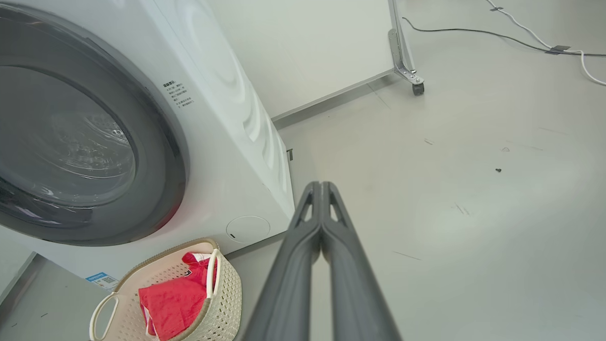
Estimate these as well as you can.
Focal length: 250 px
depth from camera for the spot at pixel (x=38, y=247)
Use millimeters. No need to be exact.
Answer:
552 mm
What's the camera's distance to the spot at pixel (x=577, y=68)? Use millimeters. No need to be exact.
Answer:
681 mm
Guess how far the spot at pixel (x=373, y=120) is from the lens. Use millimeters. No need to be exact.
Answer:
908 mm
From the camera, how far is the spot at pixel (x=263, y=65)? Use millimeters. No need to be exact.
Answer:
929 mm
Tell me how far into the scene the spot at pixel (x=549, y=114) sits, measured from the camera. Use millimeters. No need to be exact.
Answer:
606 mm
What is the true 3D distance from the spot at pixel (x=373, y=120) to the spot at pixel (x=414, y=151)? Use millimeters. No need to be exact.
Answer:
248 mm
Could you estimate how far the spot at pixel (x=285, y=126) is from the camera? Use millimeters. No need to be exact.
Answer:
1157 mm
